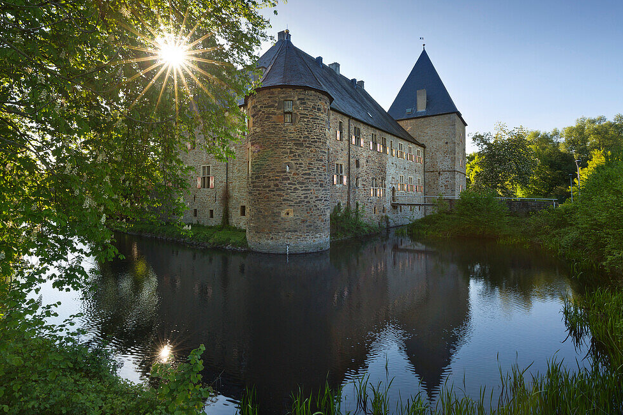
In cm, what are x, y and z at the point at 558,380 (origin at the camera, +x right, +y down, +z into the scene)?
(282, 197, 381)

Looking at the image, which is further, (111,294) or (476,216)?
(476,216)

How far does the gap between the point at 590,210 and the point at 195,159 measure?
19797 mm

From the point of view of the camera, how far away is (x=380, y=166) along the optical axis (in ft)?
76.4

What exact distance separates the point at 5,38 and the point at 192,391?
336cm

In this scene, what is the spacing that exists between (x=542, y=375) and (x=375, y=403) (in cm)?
258

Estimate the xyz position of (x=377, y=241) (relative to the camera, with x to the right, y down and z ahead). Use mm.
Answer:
(3735, 1937, 18419)

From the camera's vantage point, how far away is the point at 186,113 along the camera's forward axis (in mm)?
5063

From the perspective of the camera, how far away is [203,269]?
429 inches

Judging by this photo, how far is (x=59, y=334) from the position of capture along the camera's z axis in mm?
5560

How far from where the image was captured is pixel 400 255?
564 inches

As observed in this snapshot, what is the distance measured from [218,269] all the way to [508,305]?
846 centimetres

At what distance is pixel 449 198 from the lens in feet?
78.9

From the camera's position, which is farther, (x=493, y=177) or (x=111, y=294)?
(x=493, y=177)

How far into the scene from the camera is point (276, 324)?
6.24m

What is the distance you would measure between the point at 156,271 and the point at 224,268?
2216mm

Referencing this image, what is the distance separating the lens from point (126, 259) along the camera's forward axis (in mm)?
12606

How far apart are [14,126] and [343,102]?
18725 millimetres

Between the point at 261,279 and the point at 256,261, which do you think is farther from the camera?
the point at 256,261

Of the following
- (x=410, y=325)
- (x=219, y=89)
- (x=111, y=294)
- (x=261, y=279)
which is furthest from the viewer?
(x=261, y=279)

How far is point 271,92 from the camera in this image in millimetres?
13849

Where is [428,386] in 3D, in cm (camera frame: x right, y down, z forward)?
(152, 234, 428)

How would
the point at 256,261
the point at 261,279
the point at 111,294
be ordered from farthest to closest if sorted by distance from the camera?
the point at 256,261
the point at 261,279
the point at 111,294
